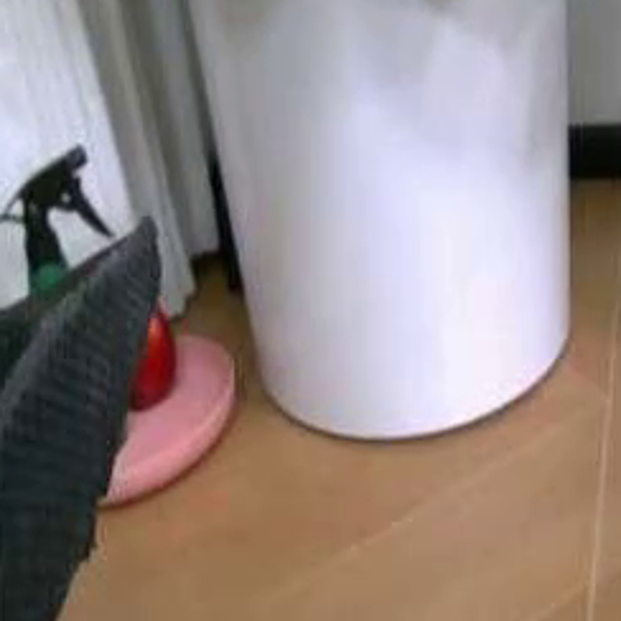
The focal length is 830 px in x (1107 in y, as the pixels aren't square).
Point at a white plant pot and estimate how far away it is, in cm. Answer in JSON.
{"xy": [385, 52], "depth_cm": 66.6}
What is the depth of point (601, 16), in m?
1.160
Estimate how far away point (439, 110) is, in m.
0.688
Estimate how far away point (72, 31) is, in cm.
82.0
